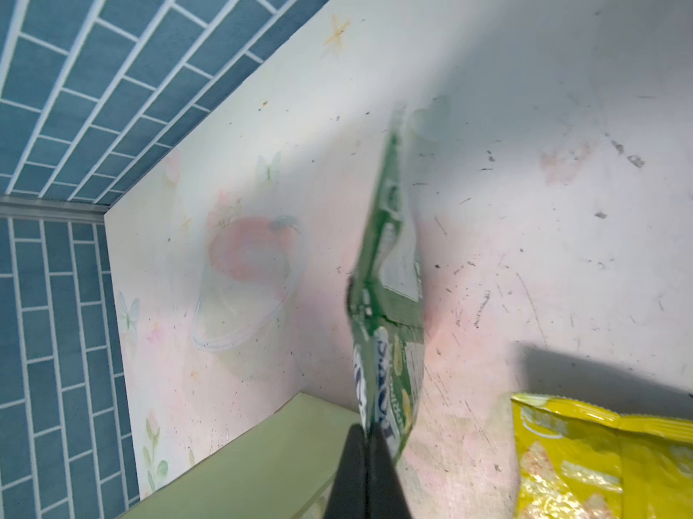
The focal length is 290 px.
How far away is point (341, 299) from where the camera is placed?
0.290m

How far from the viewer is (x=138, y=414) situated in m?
0.597

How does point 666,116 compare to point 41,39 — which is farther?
point 41,39

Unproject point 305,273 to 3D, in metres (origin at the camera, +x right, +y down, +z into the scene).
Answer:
(-0.044, 0.015, 0.319)

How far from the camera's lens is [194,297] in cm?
45.9

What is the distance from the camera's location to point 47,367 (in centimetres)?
58.5

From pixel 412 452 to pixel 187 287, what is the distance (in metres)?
0.398

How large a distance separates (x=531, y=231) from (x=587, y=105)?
0.077 metres

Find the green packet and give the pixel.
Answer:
(388,360)

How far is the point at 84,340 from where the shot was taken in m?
0.637

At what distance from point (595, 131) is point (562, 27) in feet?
0.221

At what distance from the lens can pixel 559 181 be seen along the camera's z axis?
0.185 m

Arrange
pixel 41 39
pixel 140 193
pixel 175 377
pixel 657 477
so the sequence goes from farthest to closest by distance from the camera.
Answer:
pixel 140 193, pixel 175 377, pixel 41 39, pixel 657 477

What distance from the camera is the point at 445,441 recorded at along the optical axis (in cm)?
22.8

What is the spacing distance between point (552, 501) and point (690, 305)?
0.425ft

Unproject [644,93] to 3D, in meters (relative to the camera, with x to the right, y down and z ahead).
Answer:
(0.171, -0.089, 0.162)

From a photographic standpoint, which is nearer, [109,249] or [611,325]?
[611,325]

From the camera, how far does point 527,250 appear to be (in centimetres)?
19.5
